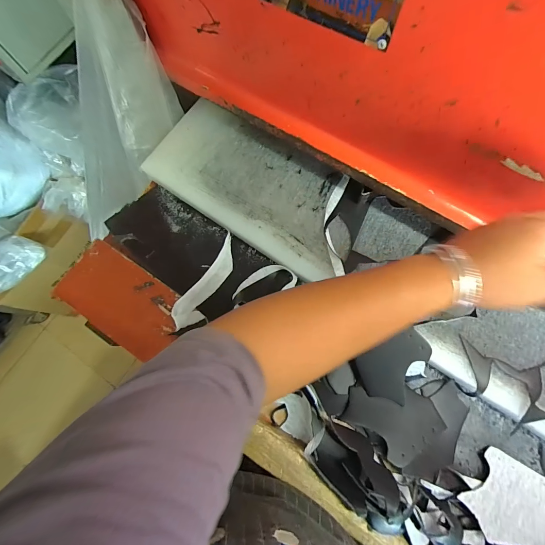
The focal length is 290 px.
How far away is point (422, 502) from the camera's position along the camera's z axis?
0.366m

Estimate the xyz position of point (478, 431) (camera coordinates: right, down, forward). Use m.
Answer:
(0.290, 0.224, 0.404)

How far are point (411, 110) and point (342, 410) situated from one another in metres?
0.379

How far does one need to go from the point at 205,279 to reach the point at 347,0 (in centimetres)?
36.7

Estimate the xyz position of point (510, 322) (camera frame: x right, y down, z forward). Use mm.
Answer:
(337, 71, 406)

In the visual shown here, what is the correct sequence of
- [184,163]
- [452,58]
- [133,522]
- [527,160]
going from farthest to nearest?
[184,163], [527,160], [452,58], [133,522]

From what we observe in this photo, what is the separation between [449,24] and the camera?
22.9 cm

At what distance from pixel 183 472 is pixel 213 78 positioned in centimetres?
48.7

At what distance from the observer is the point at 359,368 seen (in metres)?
0.412

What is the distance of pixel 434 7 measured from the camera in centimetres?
22.5

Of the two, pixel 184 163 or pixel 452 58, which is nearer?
pixel 452 58

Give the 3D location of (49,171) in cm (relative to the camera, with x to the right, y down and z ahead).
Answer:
(-78.0, -35.3, 100.5)

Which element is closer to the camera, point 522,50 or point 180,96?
point 522,50

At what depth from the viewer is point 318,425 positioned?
0.382 metres

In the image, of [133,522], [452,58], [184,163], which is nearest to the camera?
[133,522]

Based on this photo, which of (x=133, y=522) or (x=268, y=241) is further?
(x=268, y=241)

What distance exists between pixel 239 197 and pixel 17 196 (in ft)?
2.935

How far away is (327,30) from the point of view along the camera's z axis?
285mm

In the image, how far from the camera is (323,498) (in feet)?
1.120

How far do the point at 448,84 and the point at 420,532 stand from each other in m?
0.482

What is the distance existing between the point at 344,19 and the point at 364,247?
274mm

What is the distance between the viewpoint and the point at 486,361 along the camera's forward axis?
1.286 feet

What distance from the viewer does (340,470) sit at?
13.91 inches
